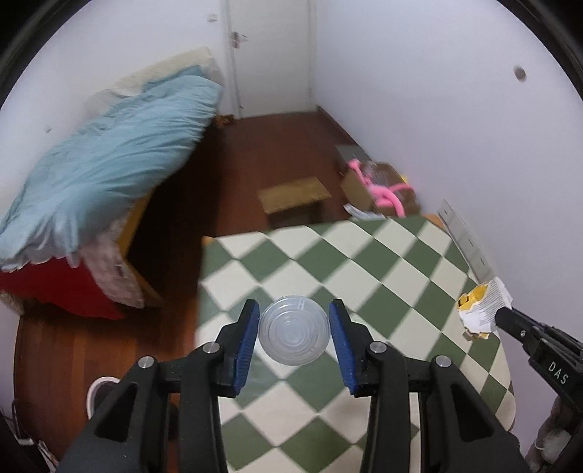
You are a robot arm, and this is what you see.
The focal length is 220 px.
farther from camera (the surface at (391, 134) vs the surface at (259, 297)):
The surface at (391, 134)
the surface at (321, 262) depth from viewpoint:
42 centimeters
the surface at (126, 105) depth estimate:
128 centimeters
3D dist the surface at (217, 122) to the surface at (259, 297):
223 centimeters
camera depth of the surface at (231, 252):
43 centimeters
estimated 3D distance, the surface at (126, 105) to the surface at (231, 252):
207 centimeters
